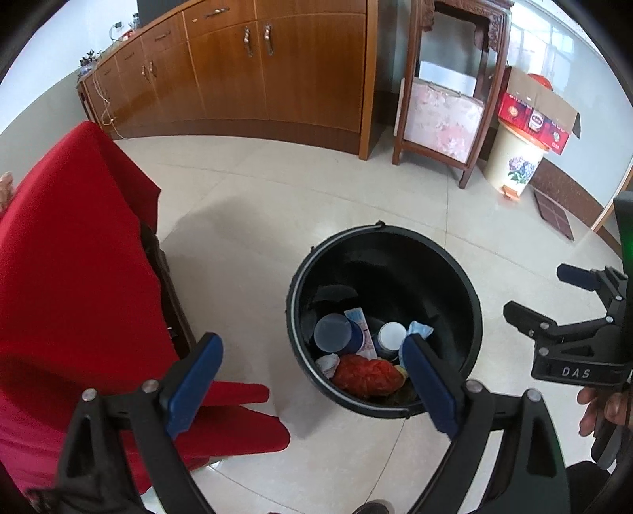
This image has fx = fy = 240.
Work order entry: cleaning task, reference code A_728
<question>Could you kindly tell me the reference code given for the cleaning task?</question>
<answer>A_728</answer>
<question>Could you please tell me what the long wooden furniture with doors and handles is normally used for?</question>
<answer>Storing household items</answer>
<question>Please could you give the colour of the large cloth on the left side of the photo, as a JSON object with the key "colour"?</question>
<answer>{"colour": "red"}</answer>
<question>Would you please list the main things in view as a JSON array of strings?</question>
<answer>["round black container", "wooden cabinet", "wooden stand", "red cloth", "open cardboard box", "white bucket", "tiled floor", "black gripper parts"]</answer>
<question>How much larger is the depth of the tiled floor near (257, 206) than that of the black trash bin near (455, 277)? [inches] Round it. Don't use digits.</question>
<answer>seventeen inches</answer>
